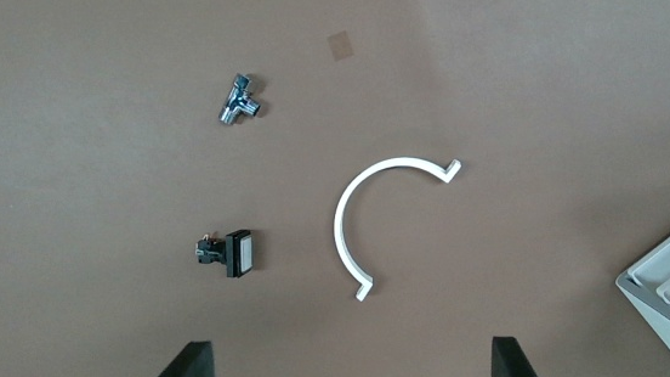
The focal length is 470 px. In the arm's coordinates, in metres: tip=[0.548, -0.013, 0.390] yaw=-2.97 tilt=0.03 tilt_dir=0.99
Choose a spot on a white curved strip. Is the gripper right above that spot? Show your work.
White curved strip: pixel (447, 174)
Going straight down, the gripper lands at: (382, 187)
Offset right in the image: about 0.074 m
Offset up in the image: about 0.017 m
Image right, in the arm's axes = (cos(yaw), sin(yaw)) = (cos(-2.97), sin(-2.97)) = (-0.985, -0.171)
Image up, in the arm's axes = (-sin(yaw), cos(yaw)) = (0.171, -0.985)
Move = offset right * image right + offset up * image up = 0.074 * (-0.985, -0.171) + 0.017 * (0.171, -0.985) = (-0.070, -0.029) m
Target = tip + move = (0.548, -0.013) + (-0.070, -0.029) = (0.478, -0.042) m
Length of the move = sqrt((-0.070)^2 + (-0.029)^2) = 0.076 m
Lined up (within 0.02 m)? 0.076 >= 0.02, so no
